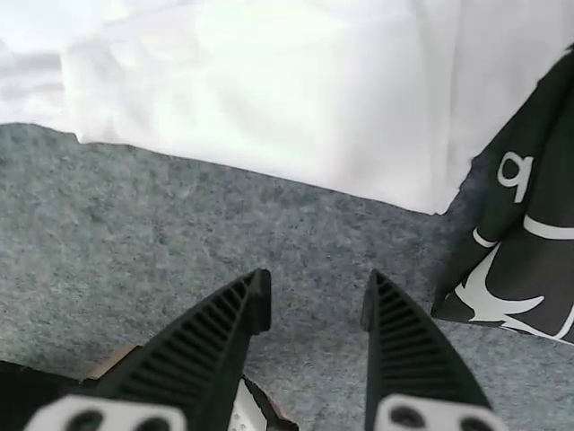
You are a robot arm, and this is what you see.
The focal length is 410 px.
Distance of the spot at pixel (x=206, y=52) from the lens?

144 millimeters or so.

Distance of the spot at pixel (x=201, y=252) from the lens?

198 millimeters or so.

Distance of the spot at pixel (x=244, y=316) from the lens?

110 millimeters or so.

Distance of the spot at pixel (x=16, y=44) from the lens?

151 millimeters or so.

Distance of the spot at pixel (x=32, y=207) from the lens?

194 millimeters or so.

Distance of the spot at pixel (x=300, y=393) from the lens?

253 millimeters or so.

